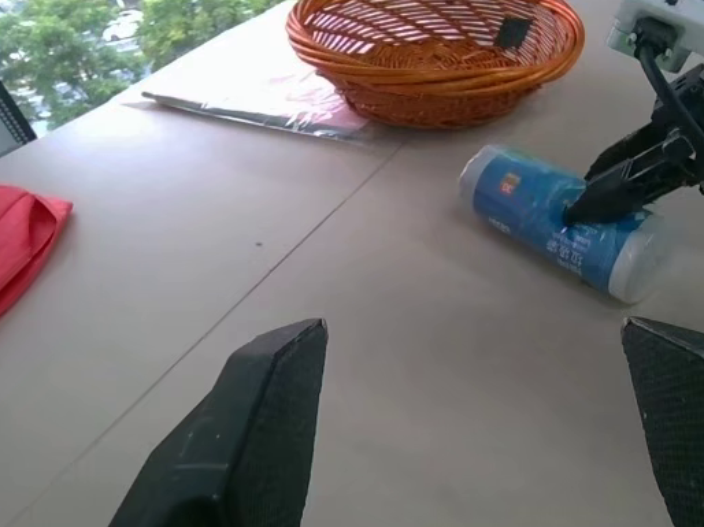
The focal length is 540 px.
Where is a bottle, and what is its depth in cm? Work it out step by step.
Position in the image: (515, 192)
Edge pixels: (463, 170), (663, 270)
Span in pixels = sqrt((663 - 463)^2 + (270 - 170)^2) = 224 px
Real span ≈ 14.4 cm
Depth = focal length * real span / span in pixels = 540 * 14.4 / 224 = 34.7 cm
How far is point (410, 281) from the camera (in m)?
0.36
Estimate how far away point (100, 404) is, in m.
0.31
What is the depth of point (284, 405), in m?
0.07
